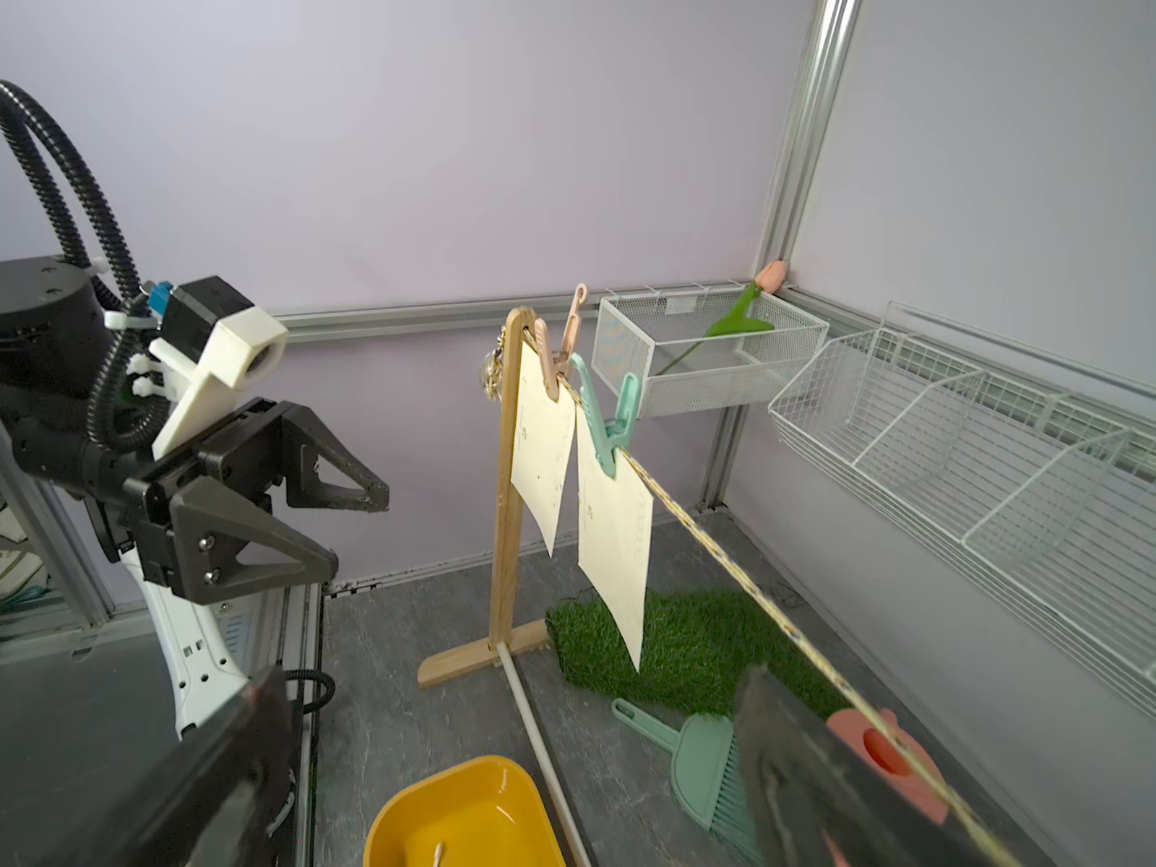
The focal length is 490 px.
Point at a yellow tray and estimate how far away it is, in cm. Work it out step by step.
Location: (476, 808)
Opposite edges: (381, 811), (545, 811)
Size in the image = 545 - 381 = 164 px
Real size ~ 15.5 cm
Depth = focal length * real size / size in the image = 490 * 15.5 / 164 = 46.3 cm
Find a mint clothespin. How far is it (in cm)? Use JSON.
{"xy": [611, 435], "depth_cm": 28.0}
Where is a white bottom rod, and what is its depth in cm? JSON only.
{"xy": [505, 657], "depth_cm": 63.0}
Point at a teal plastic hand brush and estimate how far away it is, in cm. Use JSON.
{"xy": [707, 784], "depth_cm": 52.4}
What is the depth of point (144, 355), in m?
0.215
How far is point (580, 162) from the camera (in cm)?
61.1
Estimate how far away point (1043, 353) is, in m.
0.456
